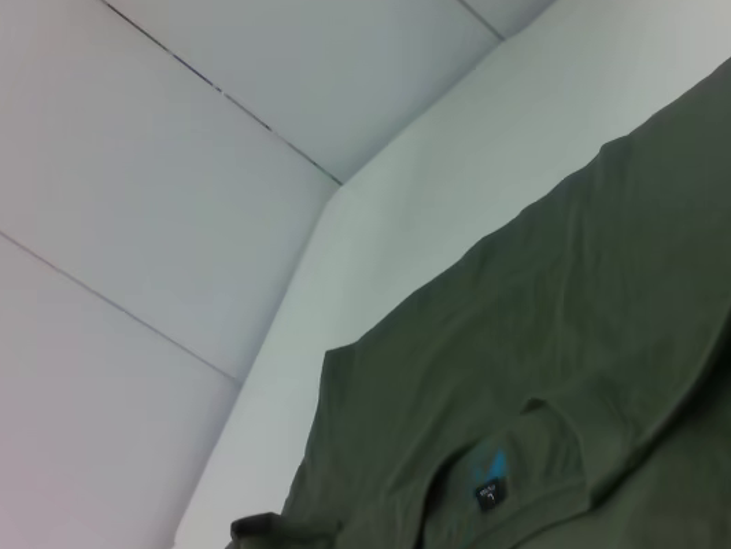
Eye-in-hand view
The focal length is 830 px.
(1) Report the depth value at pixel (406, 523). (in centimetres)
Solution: 52.8
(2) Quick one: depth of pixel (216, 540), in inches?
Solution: 31.5
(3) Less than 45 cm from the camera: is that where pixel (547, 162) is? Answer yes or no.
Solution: no
